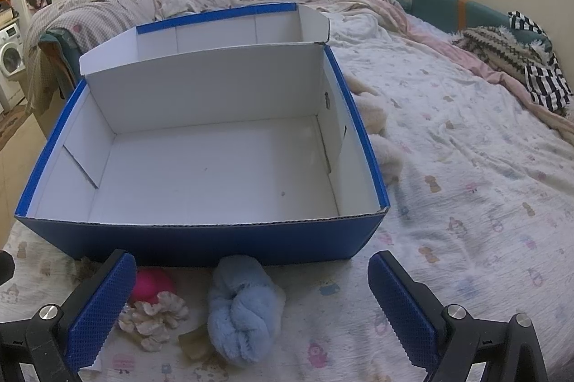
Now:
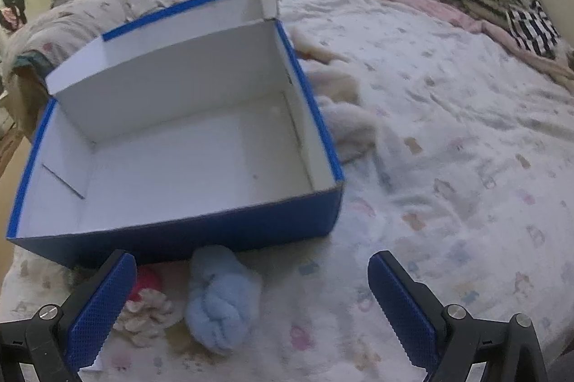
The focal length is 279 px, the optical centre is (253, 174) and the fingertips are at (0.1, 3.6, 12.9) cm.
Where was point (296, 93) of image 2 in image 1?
[337, 119]
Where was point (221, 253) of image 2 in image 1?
[251, 265]
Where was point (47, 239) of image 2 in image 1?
[59, 224]
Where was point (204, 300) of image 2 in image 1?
[231, 310]
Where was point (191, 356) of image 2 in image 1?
[204, 365]
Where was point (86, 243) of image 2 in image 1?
[101, 235]
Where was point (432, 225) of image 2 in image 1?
[444, 260]
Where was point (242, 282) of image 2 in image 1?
[269, 296]
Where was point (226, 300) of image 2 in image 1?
[255, 312]
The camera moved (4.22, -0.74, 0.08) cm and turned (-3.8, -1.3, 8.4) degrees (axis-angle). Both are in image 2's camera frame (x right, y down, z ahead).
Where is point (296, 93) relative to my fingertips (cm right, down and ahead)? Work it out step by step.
In image 1: (337, 119)
Lens distortion: small
Without the rotation = (337, 119) rotated by (3.8, 1.3, -8.4) degrees = (335, 87)
Disparity in x = 335 - 296 = 39 px
Pixels from centre = 335 - 253 = 82 px
Depth = (focal length * move right - pixels from centre * move ahead) / disparity = (279 * 4.22 - 82 * 0.08) / 39 = (1177.38 - 6.56) / 39 = 1170.82 / 39 = 30.0 cm
Right of the camera: about 4.8 cm
Down from the camera: about -9.0 cm
Offset = (right, down, depth) - fingertips = (4.8, -9.0, 30.0) - (0.1, 3.6, 12.9) = (4.7, -12.6, 17.1) cm
Would the fingertips close on that exact spot? no
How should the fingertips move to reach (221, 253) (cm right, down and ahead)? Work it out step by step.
In image 1: (251, 265)
Lens distortion: small
Without the rotation = (251, 265) rotated by (3.8, 1.3, -8.4) degrees = (269, 244)
Disparity in x = 269 - 221 = 48 px
Pixels from centre = 269 - 253 = 16 px
Depth = (focal length * move right - pixels from centre * move ahead) / disparity = (279 * 4.22 - 16 * 0.08) / 48 = (1177.38 - 1.28) / 48 = 1176.1 / 48 = 24.5 cm
Right of the camera: about -3.0 cm
Down from the camera: about 7.2 cm
Offset = (right, down, depth) - fingertips = (-3.0, 7.2, 24.5) - (0.1, 3.6, 12.9) = (-3.1, 3.6, 11.6) cm
Would the fingertips close on that exact spot? no
